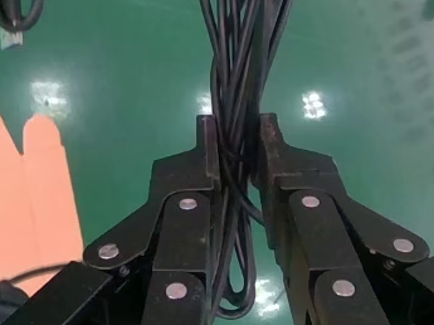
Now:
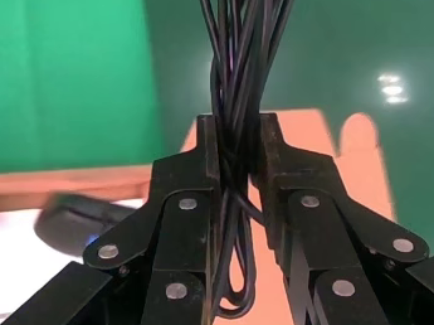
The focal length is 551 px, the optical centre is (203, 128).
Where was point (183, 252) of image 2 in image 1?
on the gripper
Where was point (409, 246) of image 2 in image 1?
on the gripper
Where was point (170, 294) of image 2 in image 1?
on the gripper
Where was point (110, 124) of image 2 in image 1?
out of view
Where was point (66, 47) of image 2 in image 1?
out of view
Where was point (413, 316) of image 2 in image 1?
on the gripper
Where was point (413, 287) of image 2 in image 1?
on the gripper
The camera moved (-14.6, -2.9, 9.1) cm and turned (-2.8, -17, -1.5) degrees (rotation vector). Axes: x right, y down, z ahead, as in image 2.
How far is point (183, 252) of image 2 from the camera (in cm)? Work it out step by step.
Same point in image 1: it moves with the camera, so can't triangulate
Depth by eye ~ 9.8 cm
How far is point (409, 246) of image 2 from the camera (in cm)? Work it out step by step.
Same point in image 1: it moves with the camera, so can't triangulate
Depth by eye ~ 10.2 cm
